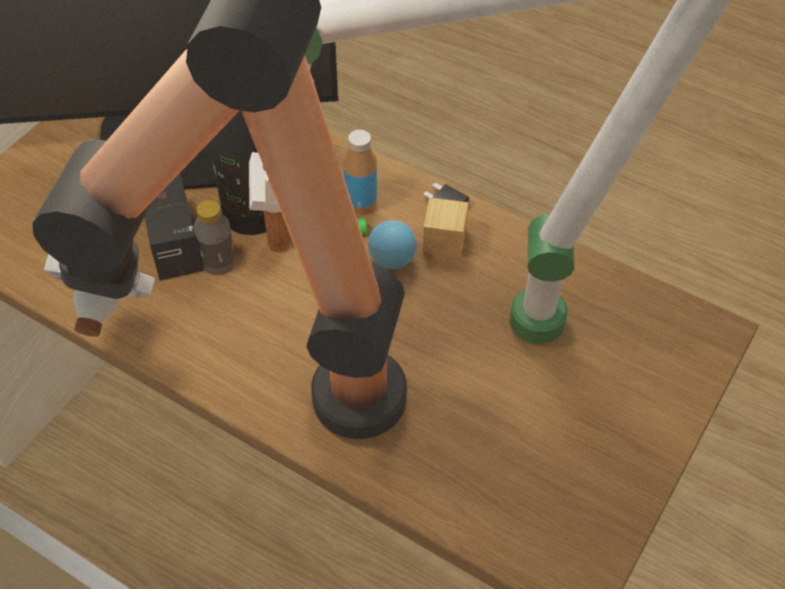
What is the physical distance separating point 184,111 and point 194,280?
0.56m

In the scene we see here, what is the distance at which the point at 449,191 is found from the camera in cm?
155.3

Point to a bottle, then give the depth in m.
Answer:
(214, 239), 1.419 m

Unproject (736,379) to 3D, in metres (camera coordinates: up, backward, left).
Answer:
(-0.180, -2.276, -0.731)

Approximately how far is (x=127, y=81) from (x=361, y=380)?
0.58 m

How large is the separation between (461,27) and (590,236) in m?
0.81

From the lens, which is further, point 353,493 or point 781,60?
point 781,60

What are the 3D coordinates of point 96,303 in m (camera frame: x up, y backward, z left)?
(-0.010, -1.256, 0.347)

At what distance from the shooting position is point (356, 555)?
2031 millimetres

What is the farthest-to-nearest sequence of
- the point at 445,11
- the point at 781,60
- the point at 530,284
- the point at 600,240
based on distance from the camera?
the point at 781,60
the point at 600,240
the point at 530,284
the point at 445,11

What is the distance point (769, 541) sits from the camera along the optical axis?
2.05 meters

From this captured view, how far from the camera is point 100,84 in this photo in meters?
1.51

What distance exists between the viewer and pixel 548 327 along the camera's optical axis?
1384 mm

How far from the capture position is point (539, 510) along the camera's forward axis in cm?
126.4

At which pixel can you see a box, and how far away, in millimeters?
(172, 233), 1424 millimeters

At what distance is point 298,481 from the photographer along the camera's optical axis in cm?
212.5

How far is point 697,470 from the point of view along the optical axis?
7.031ft

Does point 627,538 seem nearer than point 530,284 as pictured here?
Yes

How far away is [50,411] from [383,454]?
3.676 feet
